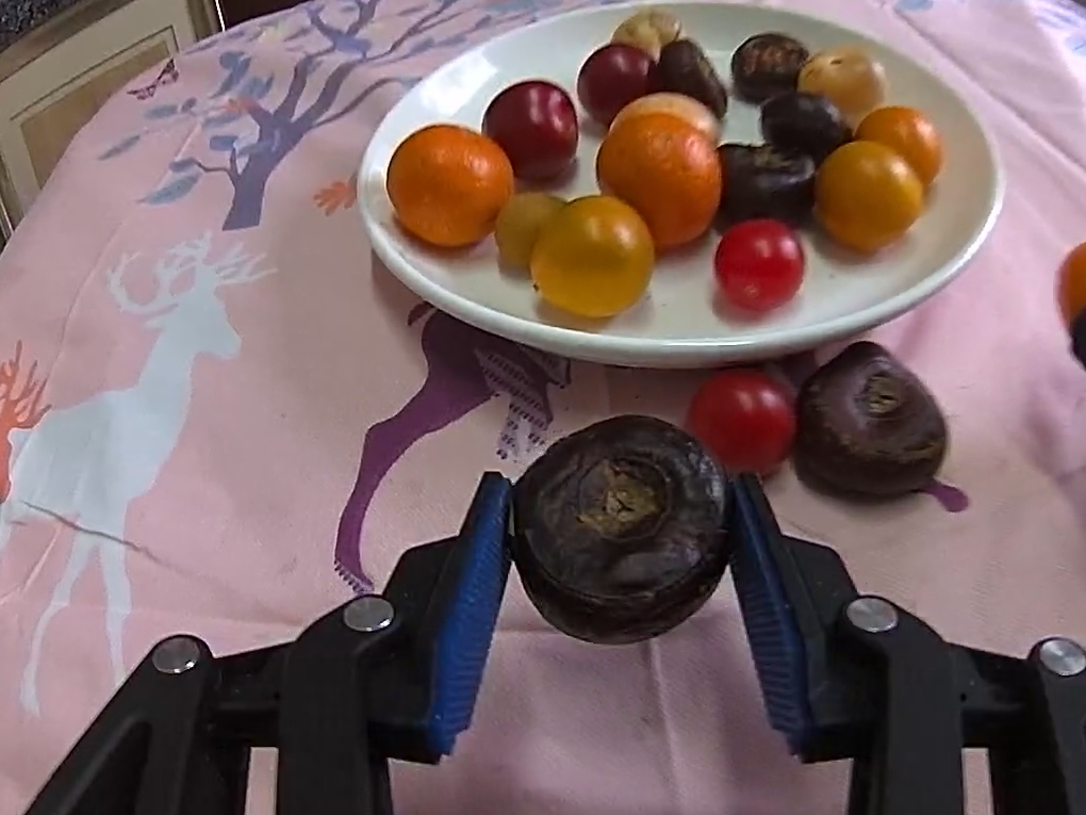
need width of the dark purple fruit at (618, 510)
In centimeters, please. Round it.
around 4 cm
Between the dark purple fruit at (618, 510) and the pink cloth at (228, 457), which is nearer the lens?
the dark purple fruit
